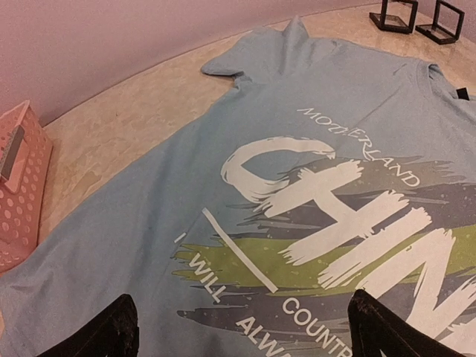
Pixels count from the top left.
- In the photo, does the pink tray seen at (25,145) lie right or left of the clothing?
- left
- Does moving the gripper forward 0.075 m result in the fingertips passing the pink tray seen at (25,145)?
- no
- Is a 0.21 m forward movement of the gripper going to overshoot the clothing with the fingertips?
- yes
